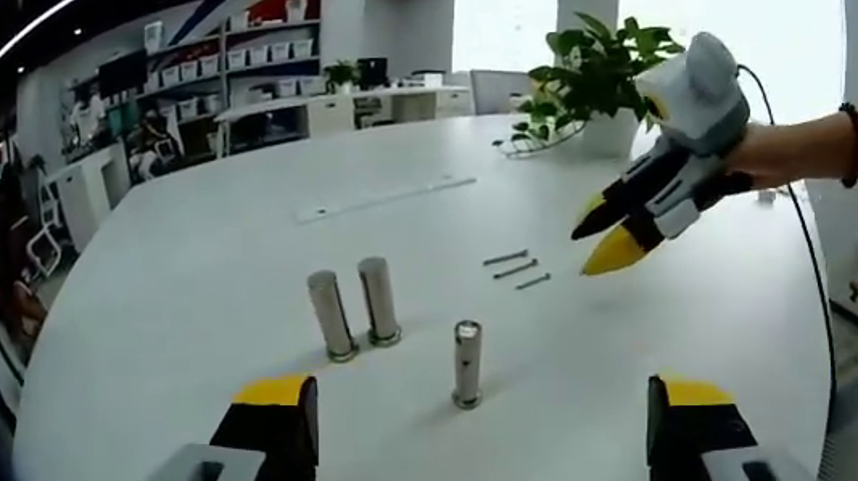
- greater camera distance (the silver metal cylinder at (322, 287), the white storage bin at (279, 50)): white storage bin
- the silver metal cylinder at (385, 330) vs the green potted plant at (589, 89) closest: silver metal cylinder
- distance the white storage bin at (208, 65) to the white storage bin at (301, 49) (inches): 58.1
